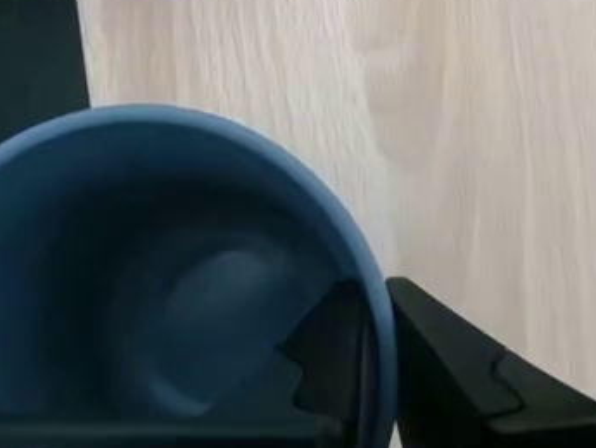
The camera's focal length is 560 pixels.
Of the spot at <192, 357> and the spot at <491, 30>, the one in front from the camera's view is the spot at <192, 357>.
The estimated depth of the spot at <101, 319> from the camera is 14.4 centimetres.
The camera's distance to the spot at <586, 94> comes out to 21.0 centimetres.
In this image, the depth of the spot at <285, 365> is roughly 7.0 centimetres.
